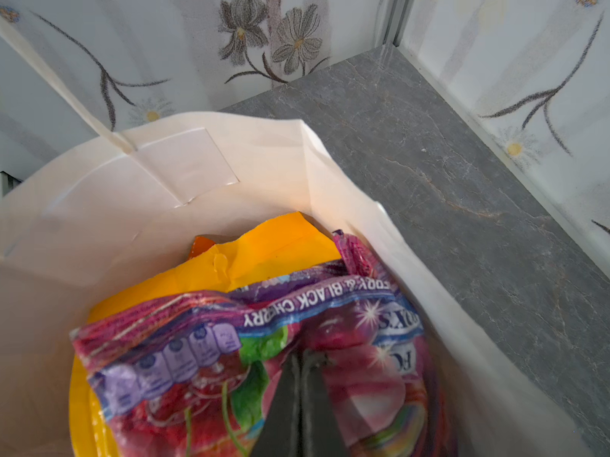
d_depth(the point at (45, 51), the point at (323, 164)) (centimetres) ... 20
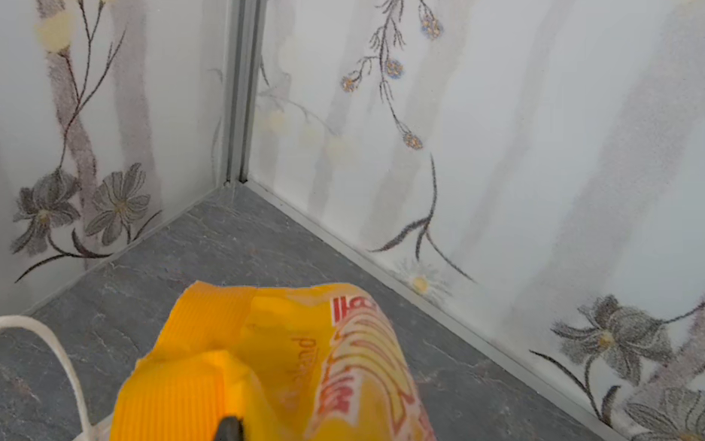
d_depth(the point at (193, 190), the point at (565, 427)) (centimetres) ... 14
